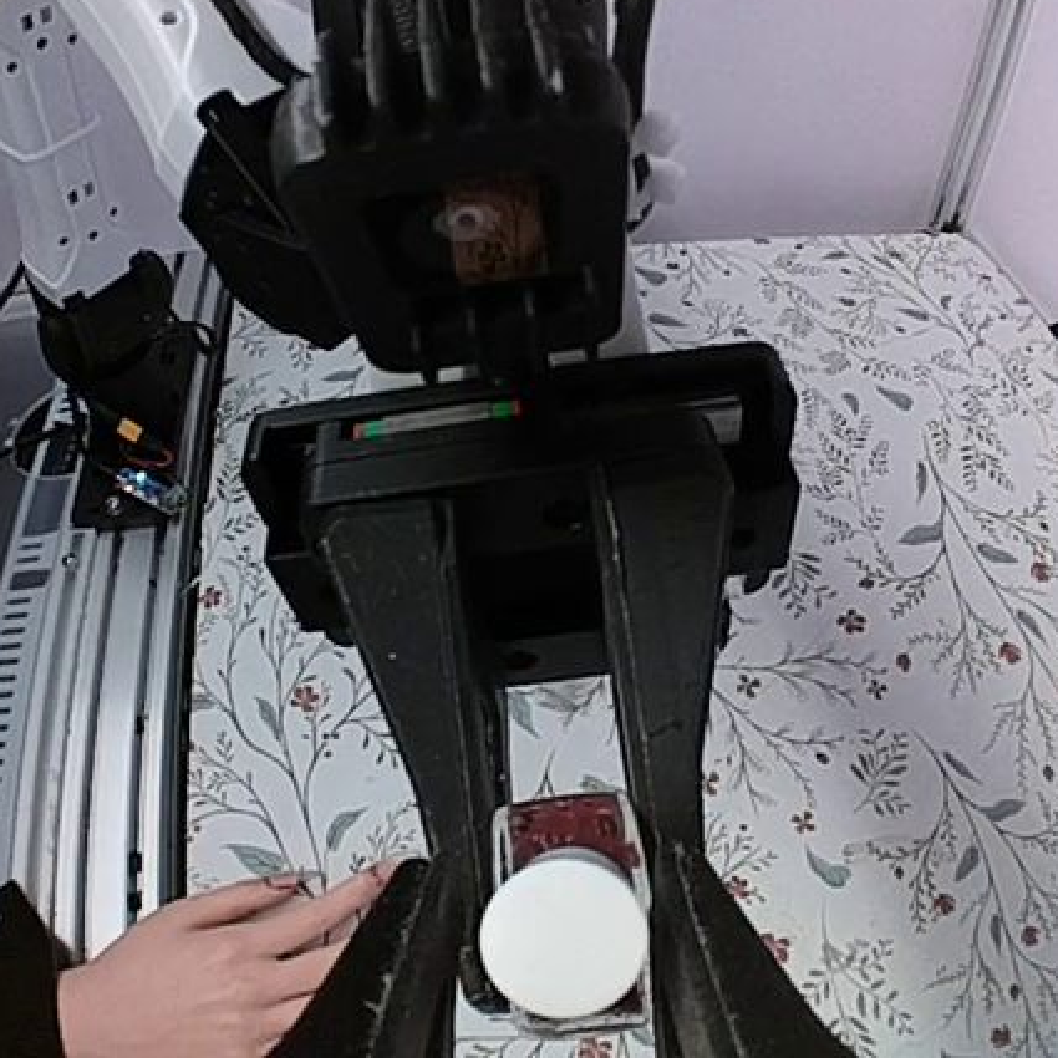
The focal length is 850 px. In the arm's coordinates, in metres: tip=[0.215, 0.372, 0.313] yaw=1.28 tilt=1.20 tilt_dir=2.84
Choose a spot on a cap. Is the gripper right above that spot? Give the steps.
Cap: pixel (558, 937)
Where the gripper would land: (533, 1047)
Offset right in the picture ≈ 0.000 m
Offset up in the picture ≈ -0.010 m (measured in the arm's xy plane; from this camera angle, the point appears above the landing spot)
Picture right, in the arm's axes = (cos(yaw), sin(yaw)) = (cos(1.28), sin(1.28)) = (0.287, 0.958)
Picture up, in the arm's axes = (-sin(yaw), cos(yaw)) = (-0.958, 0.287)
Move = offset right * picture right + offset up * picture up = 0.000 * (0.287, 0.958) + (-0.010) * (-0.958, 0.287) = (0.010, -0.003) m
New position = tip + move = (0.215, 0.372) + (0.010, -0.003) = (0.225, 0.369) m
Distance to move = sqrt(0.010^2 + (-0.003)^2) = 0.010 m
Lined up (within 0.02 m)? 0.010 < 0.02, so yes
